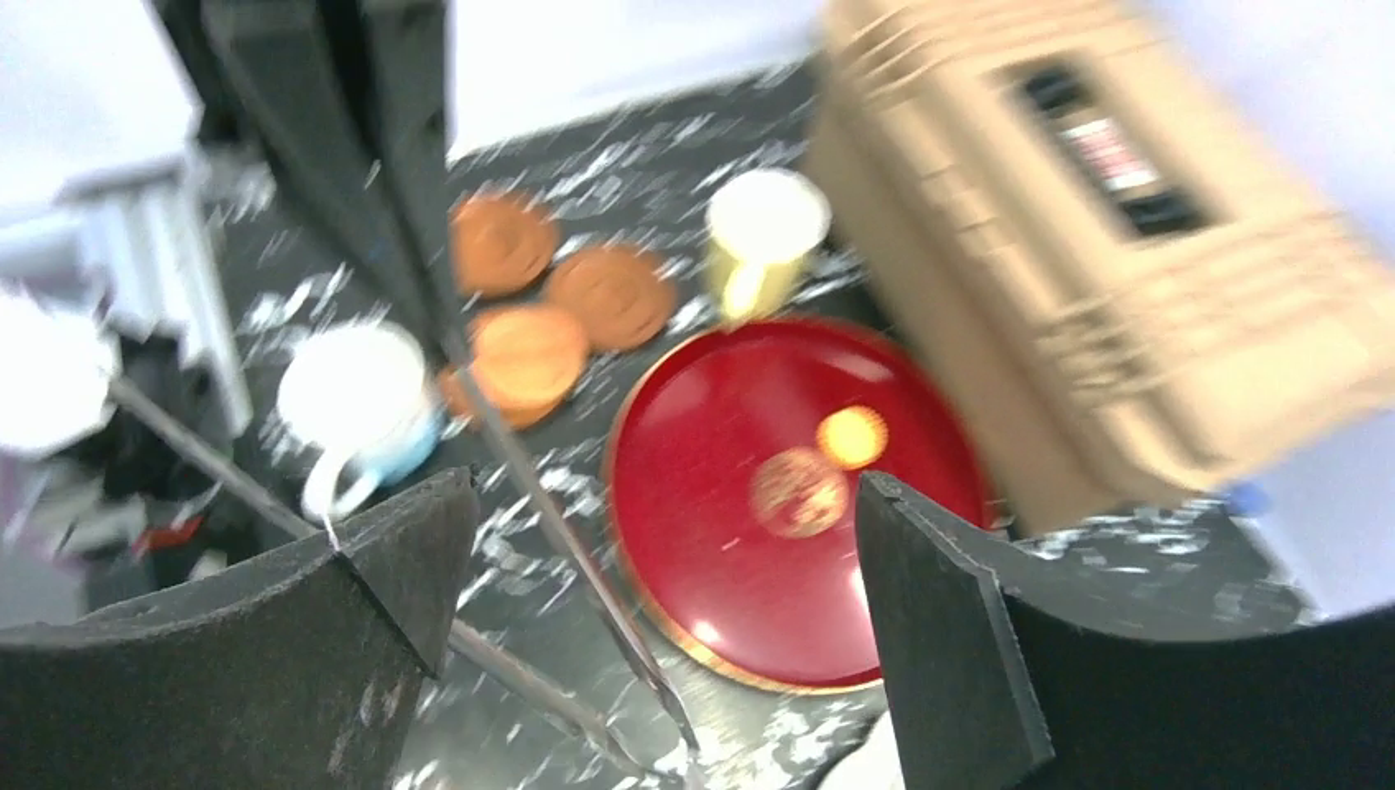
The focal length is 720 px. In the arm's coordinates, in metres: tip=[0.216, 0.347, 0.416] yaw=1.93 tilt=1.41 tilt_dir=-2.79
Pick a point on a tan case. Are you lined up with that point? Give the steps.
Tan case: pixel (1140, 361)
Spot straight below the gripper: (633, 723)
Gap right in the picture ≈ 0.281 m
Gap up in the picture ≈ 0.165 m
Picture right, in the arm's axes = (cos(yaw), sin(yaw)) = (cos(1.93), sin(1.93)) = (-0.352, 0.936)
Picture up, in the arm's axes = (-sin(yaw), cos(yaw)) = (-0.936, -0.352)
Move = gap right × picture right + gap up × picture up = 0.281 × (-0.352, 0.936) + 0.165 × (-0.936, -0.352) = (-0.253, 0.205) m
New position = tip + move = (0.216, 0.347) + (-0.253, 0.205) = (-0.037, 0.552) m
Length of the move = √((-0.253)² + 0.205²) = 0.326 m
Lined up (within 0.02 m)? 0.326 ≥ 0.02, so no
